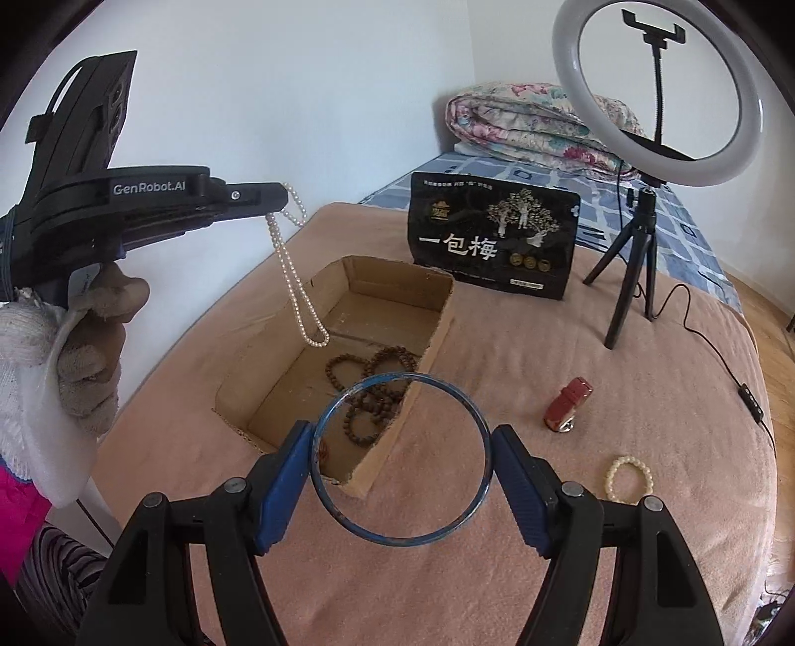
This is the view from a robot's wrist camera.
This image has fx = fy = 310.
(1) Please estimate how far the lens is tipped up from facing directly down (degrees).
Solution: 46
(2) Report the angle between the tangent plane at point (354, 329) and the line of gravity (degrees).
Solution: 88
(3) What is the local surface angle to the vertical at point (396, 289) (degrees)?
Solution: 10
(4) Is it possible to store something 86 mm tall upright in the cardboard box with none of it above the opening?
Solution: No.
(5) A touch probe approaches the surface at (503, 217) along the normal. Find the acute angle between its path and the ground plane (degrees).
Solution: 10
